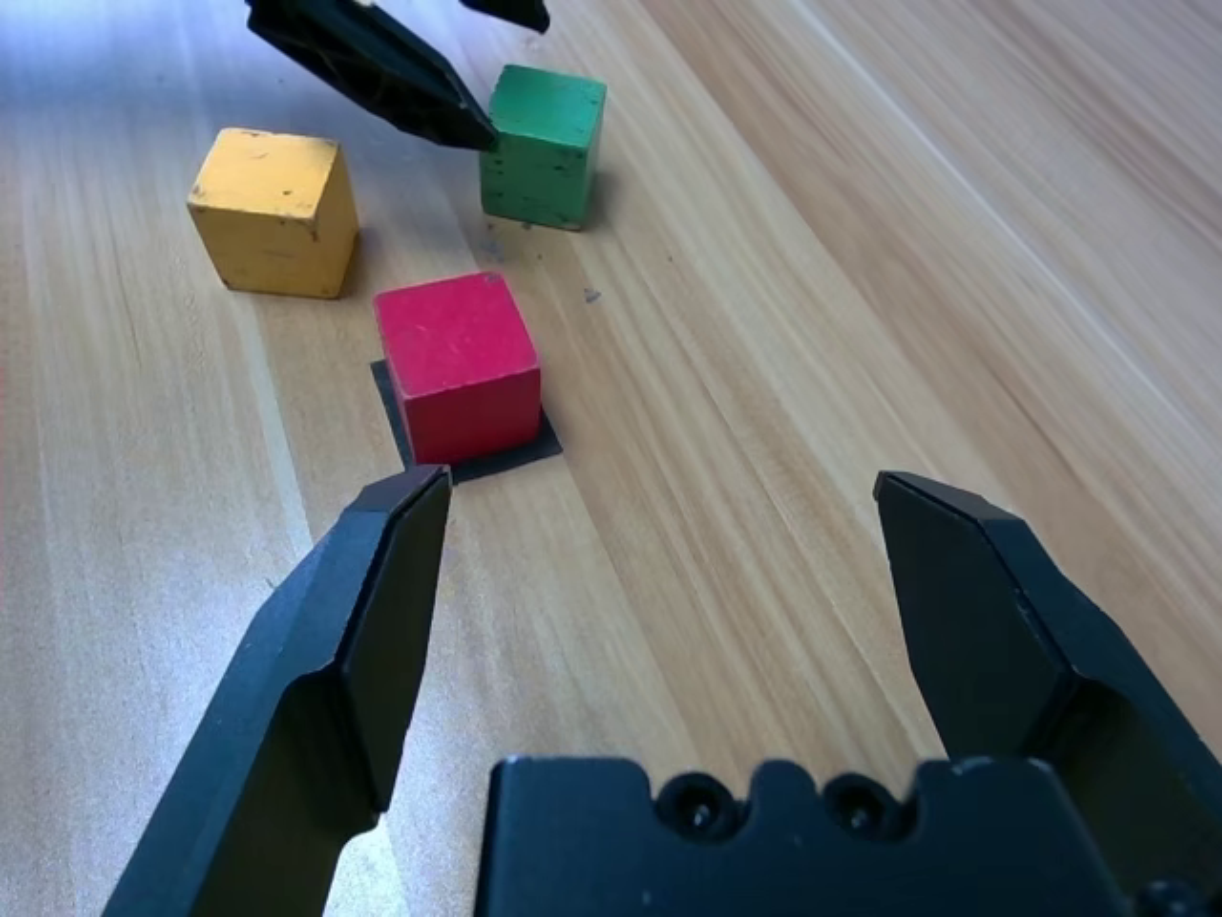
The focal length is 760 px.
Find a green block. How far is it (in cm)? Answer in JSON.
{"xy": [537, 176], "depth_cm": 27.9}
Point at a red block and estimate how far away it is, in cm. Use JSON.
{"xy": [455, 339], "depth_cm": 21.7}
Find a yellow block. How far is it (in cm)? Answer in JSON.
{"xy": [273, 211], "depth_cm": 23.6}
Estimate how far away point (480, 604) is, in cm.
21.7
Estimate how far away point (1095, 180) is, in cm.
34.8
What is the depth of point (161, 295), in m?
0.263
